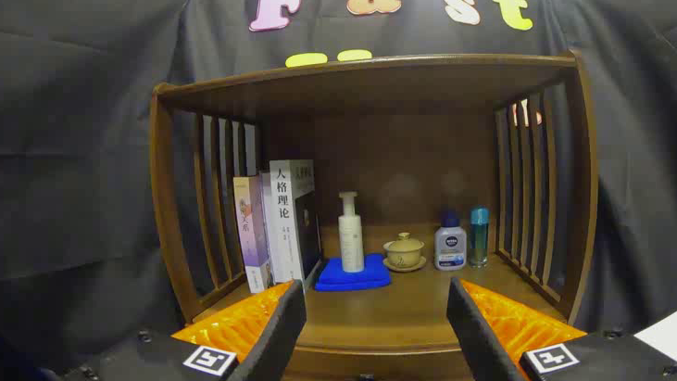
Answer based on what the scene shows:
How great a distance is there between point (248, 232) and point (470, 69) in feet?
1.407

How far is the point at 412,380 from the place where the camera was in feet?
1.055

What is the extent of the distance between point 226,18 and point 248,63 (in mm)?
283

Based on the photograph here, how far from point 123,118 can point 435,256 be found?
100.8 cm

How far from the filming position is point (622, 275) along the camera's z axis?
0.688 m

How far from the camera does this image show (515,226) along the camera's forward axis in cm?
50.8

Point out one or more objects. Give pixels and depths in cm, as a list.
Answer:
- glossy brown wooden cabinet (374, 96): 45.2 cm
- small lidded ceramic teacup (405, 251): 55.6 cm
- folded blue cloth (344, 280): 51.9 cm
- desk (393, 310): 43.3 cm
- slim teal cylinder (479, 235): 54.0 cm
- white pump bottle (350, 233): 56.5 cm

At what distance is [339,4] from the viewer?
1.050 metres

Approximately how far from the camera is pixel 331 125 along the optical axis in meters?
0.663

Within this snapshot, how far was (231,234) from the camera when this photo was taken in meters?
0.539

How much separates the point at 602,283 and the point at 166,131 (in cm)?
136.1

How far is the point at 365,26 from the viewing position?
3.443ft

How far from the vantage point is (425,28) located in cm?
104.0

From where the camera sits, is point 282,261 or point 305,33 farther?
point 305,33

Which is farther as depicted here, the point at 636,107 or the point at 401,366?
the point at 636,107

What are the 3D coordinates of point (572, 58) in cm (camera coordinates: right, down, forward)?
(27.8, -17.9, 25.1)

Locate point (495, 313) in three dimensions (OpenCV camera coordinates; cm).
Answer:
(5.8, 5.7, 9.8)

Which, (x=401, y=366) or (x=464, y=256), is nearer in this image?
(x=401, y=366)
